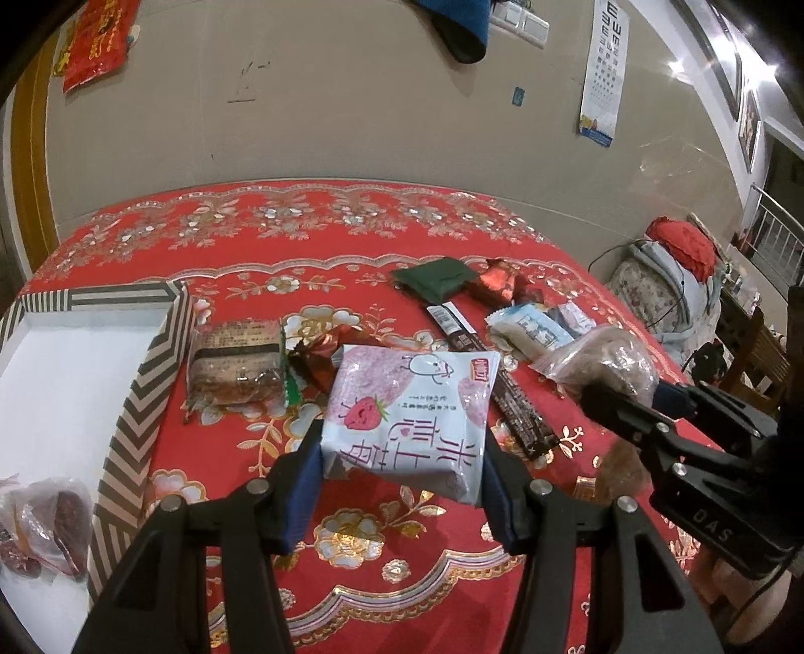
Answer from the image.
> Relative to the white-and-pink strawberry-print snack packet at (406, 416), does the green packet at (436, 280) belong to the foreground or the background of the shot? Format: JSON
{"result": "the background"}
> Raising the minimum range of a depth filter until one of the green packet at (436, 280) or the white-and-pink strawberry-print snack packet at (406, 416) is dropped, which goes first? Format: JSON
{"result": "the white-and-pink strawberry-print snack packet"}
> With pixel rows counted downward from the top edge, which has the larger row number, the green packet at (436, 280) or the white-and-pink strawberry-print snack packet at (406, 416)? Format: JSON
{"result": "the white-and-pink strawberry-print snack packet"}
